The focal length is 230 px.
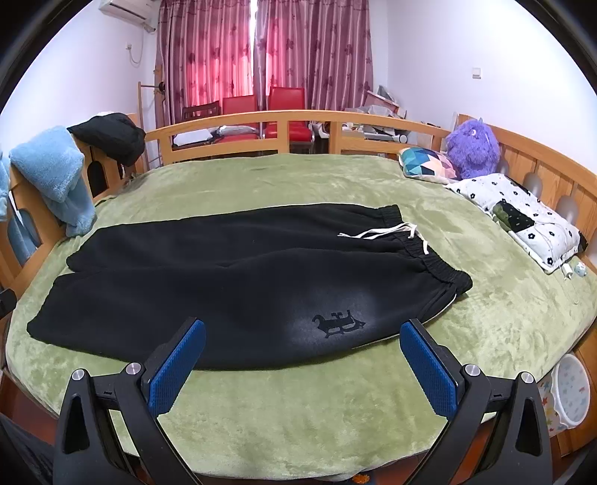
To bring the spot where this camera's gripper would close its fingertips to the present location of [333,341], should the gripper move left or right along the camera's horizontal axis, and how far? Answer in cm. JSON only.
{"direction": "right", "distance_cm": 3.9}

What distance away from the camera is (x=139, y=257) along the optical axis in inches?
17.19

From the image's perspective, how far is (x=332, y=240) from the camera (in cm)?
47.3

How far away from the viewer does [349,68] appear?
6.179 ft

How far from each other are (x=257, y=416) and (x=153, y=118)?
2966 mm

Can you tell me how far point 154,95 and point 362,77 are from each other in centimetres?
238.2

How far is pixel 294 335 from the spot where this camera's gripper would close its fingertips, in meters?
0.19

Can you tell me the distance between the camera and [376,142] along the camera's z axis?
114.9cm

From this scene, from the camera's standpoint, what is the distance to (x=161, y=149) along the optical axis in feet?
3.32

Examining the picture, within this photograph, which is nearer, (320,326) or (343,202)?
(320,326)

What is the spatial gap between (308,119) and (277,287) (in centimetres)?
100.0

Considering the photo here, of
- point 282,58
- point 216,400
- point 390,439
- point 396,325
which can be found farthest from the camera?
point 282,58

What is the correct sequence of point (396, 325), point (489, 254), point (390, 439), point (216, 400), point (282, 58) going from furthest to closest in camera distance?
point (282, 58)
point (489, 254)
point (396, 325)
point (216, 400)
point (390, 439)

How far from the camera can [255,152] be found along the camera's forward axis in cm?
113.6

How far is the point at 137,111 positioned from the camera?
1.45m

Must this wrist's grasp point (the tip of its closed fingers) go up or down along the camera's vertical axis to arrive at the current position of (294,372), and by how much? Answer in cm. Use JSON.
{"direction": "down", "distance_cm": 11.6}

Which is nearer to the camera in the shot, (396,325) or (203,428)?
(203,428)

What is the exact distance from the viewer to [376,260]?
0.40 meters

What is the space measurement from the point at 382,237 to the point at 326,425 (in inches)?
16.10

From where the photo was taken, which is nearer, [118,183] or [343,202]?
[343,202]

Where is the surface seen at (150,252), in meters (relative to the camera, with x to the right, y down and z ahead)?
(-0.357, -0.005, 0.453)

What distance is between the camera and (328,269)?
0.38 metres

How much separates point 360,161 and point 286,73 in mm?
1662

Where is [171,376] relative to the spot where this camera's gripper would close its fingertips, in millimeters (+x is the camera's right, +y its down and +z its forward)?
(-53, 12, -58)

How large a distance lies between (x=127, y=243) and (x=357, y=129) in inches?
73.04

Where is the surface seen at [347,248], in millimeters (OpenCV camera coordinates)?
(91, -12, 461)

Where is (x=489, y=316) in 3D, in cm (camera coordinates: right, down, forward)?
(35.3, 11.8, 31.8)
